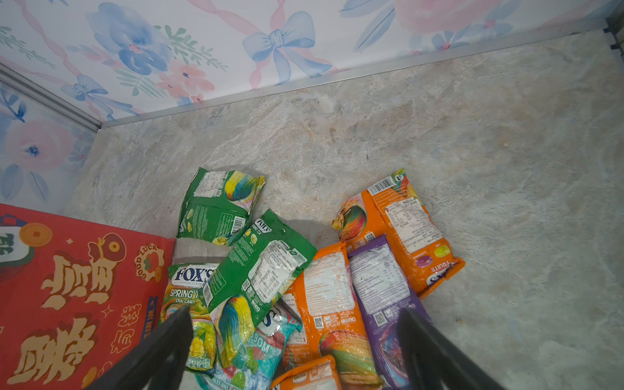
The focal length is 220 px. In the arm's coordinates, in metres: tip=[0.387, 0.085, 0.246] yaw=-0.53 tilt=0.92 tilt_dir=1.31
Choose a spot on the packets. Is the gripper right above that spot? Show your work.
Packets: pixel (270, 270)
Spot straight below the gripper: (344, 303)
Offset right in the image ≈ -0.093 m
Offset up in the image ≈ 0.038 m
Image right, in the arm's axes = (cos(yaw), sin(yaw)) = (cos(-0.53), sin(-0.53)) = (0.863, -0.506)
Image up, in the arm's axes = (-sin(yaw), cos(yaw)) = (0.506, 0.863)
Move = offset right · image right + offset up · image up = -0.093 · (0.863, -0.506) + 0.038 · (0.506, 0.863) = (-0.061, 0.080) m
Target = tip + move = (0.387, 0.085) + (-0.061, 0.080) = (0.326, 0.165) m
Distance to move = √((-0.061)² + 0.080²) = 0.101 m
Lined up (within 0.02 m)? 0.101 ≥ 0.02, so no
